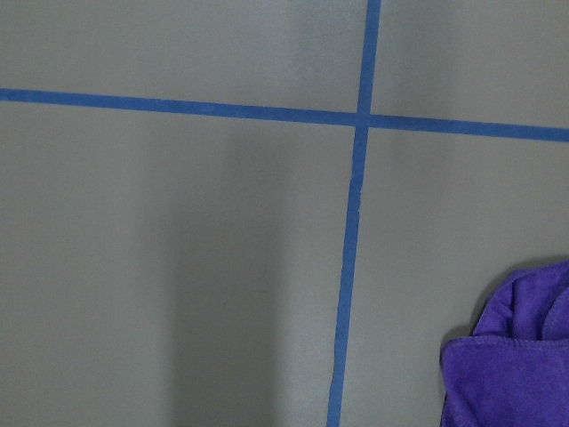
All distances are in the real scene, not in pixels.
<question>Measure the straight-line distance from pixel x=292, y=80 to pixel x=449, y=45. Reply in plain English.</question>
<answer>Measured point to point, pixel x=292, y=80 and pixel x=449, y=45 are 0.121 m apart.</answer>
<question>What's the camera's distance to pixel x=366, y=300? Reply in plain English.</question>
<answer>The camera sees pixel x=366, y=300 at a depth of 0.317 m.</answer>
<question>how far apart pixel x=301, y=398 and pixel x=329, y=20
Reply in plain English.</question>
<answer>A straight line from pixel x=301, y=398 to pixel x=329, y=20 would be 0.294 m long.</answer>
